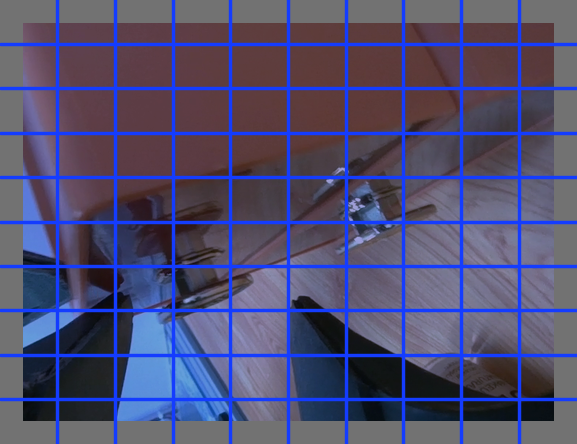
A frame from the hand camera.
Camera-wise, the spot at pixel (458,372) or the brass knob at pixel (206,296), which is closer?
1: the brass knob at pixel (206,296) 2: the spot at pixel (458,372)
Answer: 1: the brass knob at pixel (206,296)
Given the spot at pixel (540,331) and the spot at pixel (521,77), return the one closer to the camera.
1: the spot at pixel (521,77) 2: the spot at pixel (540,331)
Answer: 1: the spot at pixel (521,77)
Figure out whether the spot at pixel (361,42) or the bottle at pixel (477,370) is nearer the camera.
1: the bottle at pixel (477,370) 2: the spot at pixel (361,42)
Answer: 2: the spot at pixel (361,42)
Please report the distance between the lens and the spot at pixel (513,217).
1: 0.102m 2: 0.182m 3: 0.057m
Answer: 2: 0.182m
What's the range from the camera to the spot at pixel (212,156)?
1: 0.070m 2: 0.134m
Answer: 1: 0.070m
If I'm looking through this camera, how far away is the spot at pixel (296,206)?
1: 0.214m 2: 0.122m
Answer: 2: 0.122m
